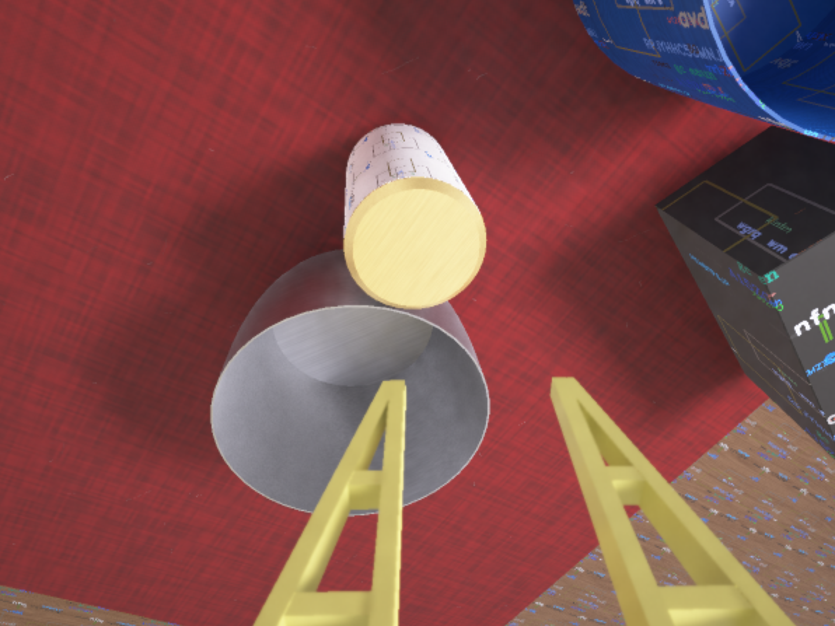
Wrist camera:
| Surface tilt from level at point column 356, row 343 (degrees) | 0 |
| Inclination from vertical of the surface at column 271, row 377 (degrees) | 17 |
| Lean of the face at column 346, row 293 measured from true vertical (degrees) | 1 |
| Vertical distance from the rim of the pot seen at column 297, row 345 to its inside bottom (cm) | 10.7 |
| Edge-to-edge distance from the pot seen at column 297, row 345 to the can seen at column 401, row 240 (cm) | 0.4 |
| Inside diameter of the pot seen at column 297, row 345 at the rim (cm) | 15.3 |
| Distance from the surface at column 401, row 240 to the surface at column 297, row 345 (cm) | 19.0 |
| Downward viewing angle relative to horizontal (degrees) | 58 |
